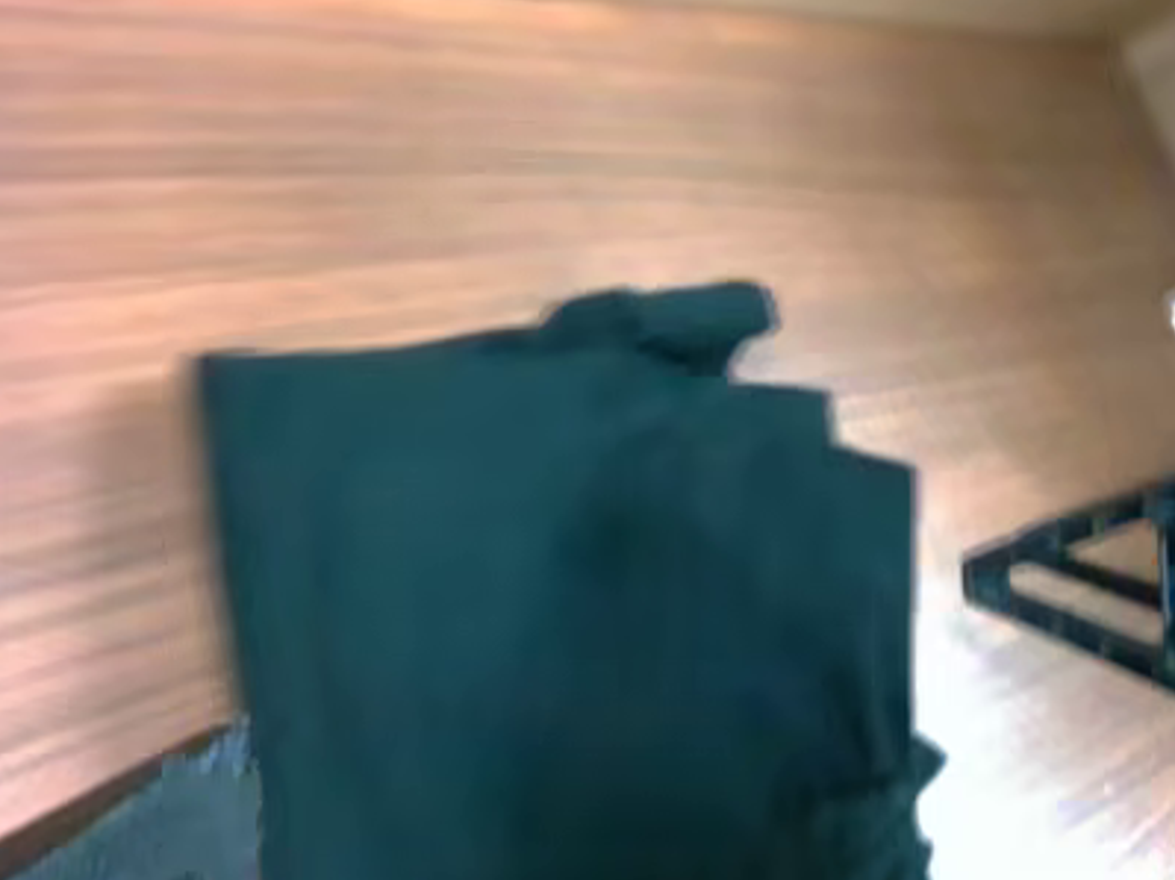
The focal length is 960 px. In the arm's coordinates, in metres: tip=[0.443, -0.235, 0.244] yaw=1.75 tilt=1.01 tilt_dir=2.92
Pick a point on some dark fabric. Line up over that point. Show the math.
Dark fabric: at (566, 548)
Spot straight below the gripper: (290, 841)
Gap right in the image ~ 0.079 m
Gap up in the image ~ 0.105 m
Image right, in the arm's axes = (cos(yaw), sin(yaw)) = (cos(1.75), sin(1.75)) = (-0.178, 0.984)
Image up, in the arm's axes = (-sin(yaw), cos(yaw)) = (-0.984, -0.178)
Move = gap right * image right + gap up * image up = 0.079 * (-0.178, 0.984) + 0.105 * (-0.984, -0.178) = (-0.117, 0.059) m
Goal = tip + move = (0.443, -0.235) + (-0.117, 0.059) = (0.326, -0.176) m
Distance to move = sqrt((-0.117)**2 + 0.059**2) = 0.131 m
Lined up to begin with (within 0.02 m)? 0.131 >= 0.02, so no
